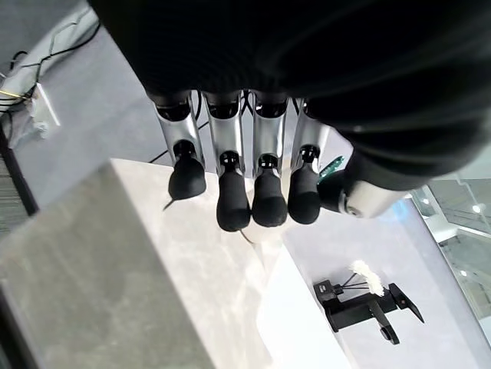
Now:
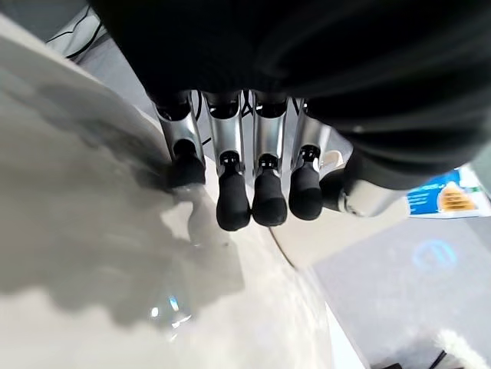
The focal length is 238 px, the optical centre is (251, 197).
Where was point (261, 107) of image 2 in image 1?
on the gripper
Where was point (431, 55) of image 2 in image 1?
on the gripper
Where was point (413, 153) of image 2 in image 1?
on the gripper
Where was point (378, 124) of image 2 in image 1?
on the gripper
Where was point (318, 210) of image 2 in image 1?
on the gripper
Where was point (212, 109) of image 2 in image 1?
on the gripper
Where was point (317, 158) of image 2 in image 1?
on the gripper
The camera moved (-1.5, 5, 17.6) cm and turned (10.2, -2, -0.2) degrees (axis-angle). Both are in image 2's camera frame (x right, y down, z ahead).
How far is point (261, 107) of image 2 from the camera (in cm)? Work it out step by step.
In image 1: it moves with the camera, so can't triangulate
Depth ~ 11.7 cm
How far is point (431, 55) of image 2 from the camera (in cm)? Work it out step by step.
In image 1: it moves with the camera, so can't triangulate
Depth ~ 4.4 cm
